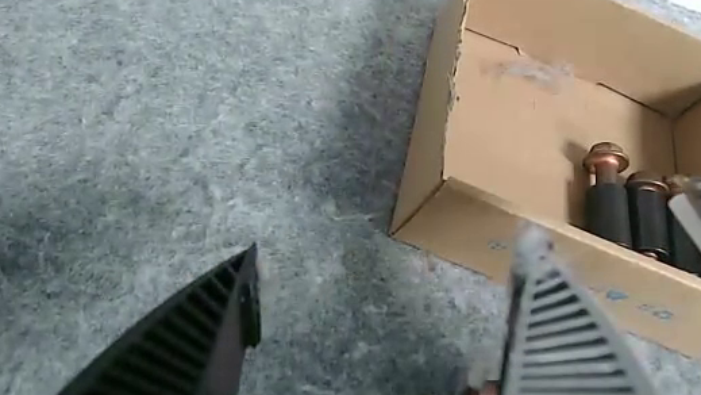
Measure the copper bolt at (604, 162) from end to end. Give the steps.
Physical size ≈ 2.0 cm
Opposite edges: (594, 179), (616, 145)
Size in pixels = √((616 − 594)² + (179 − 145)²) = 40 px
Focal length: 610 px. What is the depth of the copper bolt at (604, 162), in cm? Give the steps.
Depth = focal length × physical size / size in pixels = 610 × 2.0 / 40 = 30.5 cm
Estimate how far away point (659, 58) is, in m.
0.322
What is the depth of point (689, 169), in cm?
32.0
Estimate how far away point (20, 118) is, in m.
0.239
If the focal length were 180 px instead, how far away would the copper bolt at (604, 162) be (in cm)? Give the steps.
Depth = focal length × physical size / size in pixels = 180 × 2.0 / 40 = 9.0 cm
